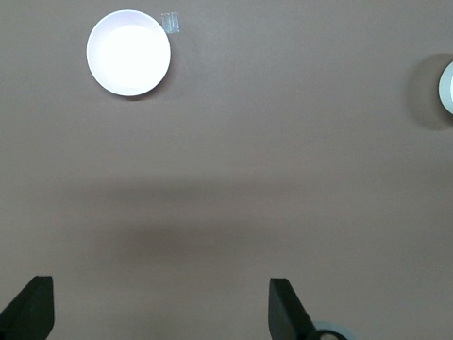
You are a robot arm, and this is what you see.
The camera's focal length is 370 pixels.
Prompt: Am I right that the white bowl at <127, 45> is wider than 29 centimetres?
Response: nope

